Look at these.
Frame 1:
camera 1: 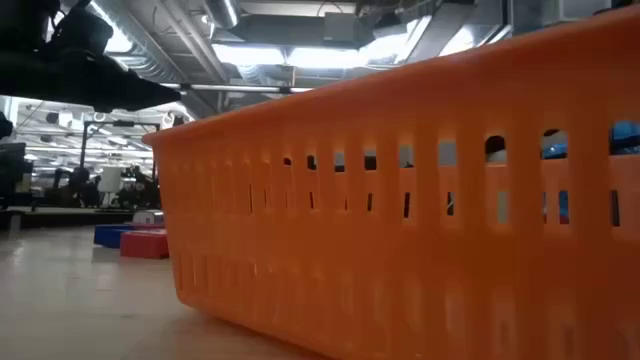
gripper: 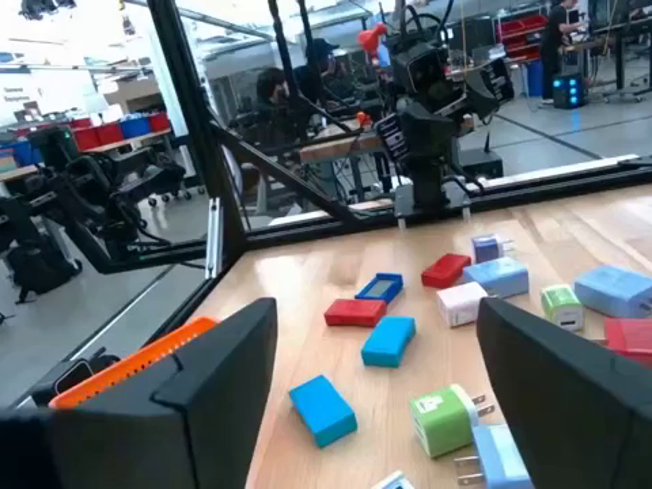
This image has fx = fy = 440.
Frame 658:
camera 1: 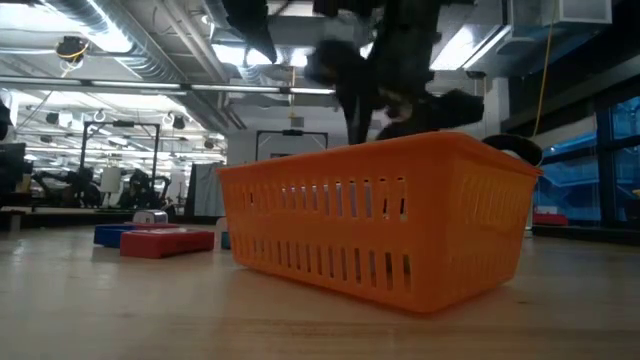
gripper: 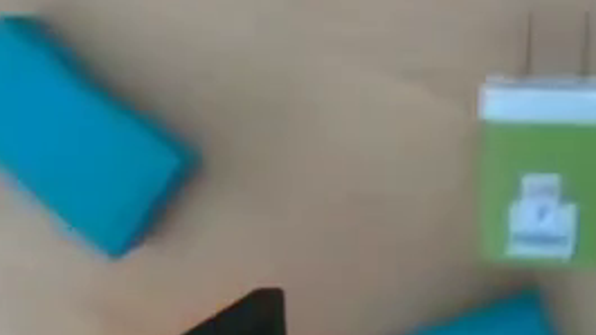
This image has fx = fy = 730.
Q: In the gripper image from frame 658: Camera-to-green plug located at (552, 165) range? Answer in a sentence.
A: From where the picture was taken, the green plug located at (552, 165) is about 5.7 inches away.
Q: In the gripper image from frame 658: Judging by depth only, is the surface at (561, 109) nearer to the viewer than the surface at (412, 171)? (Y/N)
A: Y
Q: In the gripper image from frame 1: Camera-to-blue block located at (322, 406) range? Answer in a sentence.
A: The blue block located at (322, 406) appears at a camera distance of 13.8 inches.
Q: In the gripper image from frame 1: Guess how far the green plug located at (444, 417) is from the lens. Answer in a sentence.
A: The estimated depth of the green plug located at (444, 417) from the camera is 11.4 inches.
